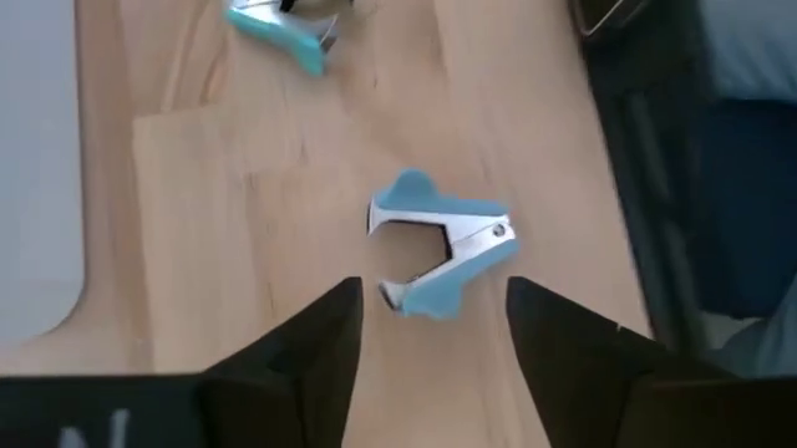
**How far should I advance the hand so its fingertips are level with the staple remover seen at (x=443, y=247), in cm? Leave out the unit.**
5.6

